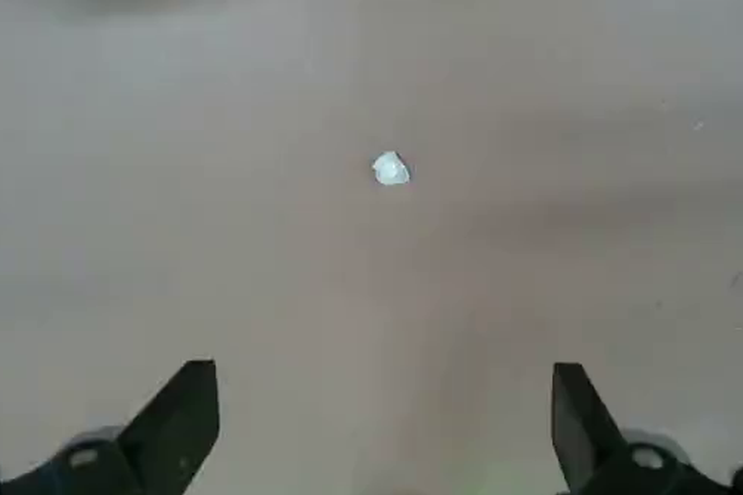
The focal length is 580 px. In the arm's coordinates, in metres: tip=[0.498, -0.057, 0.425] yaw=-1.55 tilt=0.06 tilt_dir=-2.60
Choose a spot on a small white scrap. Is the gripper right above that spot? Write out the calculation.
Small white scrap: pixel (389, 166)
Spot straight below the gripper: (405, 160)
Offset right in the image ~ -0.016 m
Offset up in the image ~ -0.006 m
Image right, in the arm's axes = (cos(yaw), sin(yaw)) = (cos(-1.55), sin(-1.55)) = (0.021, -1.000)
Image up, in the arm's axes = (-sin(yaw), cos(yaw)) = (1.000, 0.021)
Move = offset right * image right + offset up * image up = -0.016 * (0.021, -1.000) + (-0.006) * (1.000, 0.021) = (-0.006, 0.016) m
New position = tip + move = (0.498, -0.057) + (-0.006, 0.016) = (0.492, -0.041) m
Distance to move = sqrt((-0.006)**2 + 0.016**2) = 0.017 m
Lined up (within 0.02 m)? 0.017 < 0.02, so yes
